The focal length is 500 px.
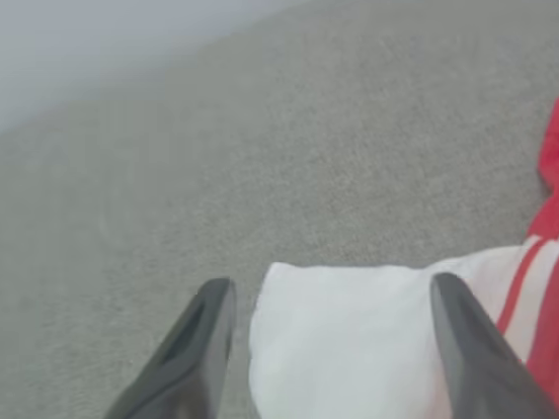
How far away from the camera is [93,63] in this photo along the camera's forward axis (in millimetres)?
540

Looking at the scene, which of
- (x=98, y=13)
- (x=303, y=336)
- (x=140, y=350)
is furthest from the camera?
(x=98, y=13)

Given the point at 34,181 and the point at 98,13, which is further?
the point at 98,13

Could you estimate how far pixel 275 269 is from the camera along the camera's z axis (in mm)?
207

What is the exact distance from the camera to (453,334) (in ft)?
0.27

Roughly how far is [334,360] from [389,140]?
12.7 centimetres

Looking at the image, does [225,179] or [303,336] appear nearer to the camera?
[303,336]

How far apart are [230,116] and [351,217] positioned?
0.11 metres

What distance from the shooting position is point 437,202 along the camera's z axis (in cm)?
21.4

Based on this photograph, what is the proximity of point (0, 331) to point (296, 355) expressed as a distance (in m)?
0.18

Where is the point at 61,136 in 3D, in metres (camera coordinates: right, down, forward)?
(-0.145, -0.049, 0.365)

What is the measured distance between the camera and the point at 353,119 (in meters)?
0.26

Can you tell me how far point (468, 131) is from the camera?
23.0cm

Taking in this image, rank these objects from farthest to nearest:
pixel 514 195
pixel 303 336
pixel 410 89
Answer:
pixel 410 89 → pixel 514 195 → pixel 303 336

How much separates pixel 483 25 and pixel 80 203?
25.1cm

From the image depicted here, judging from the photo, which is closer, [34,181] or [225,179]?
[225,179]

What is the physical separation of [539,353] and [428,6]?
237mm

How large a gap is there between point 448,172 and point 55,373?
0.21 meters

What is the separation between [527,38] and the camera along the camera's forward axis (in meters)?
0.25

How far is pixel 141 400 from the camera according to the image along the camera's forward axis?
0.251 feet

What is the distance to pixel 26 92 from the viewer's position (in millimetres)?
556

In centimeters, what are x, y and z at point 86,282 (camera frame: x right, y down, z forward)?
(-9.7, 3.8, 26.8)

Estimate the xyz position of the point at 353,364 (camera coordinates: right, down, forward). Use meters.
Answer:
(0.023, 0.049, 0.152)
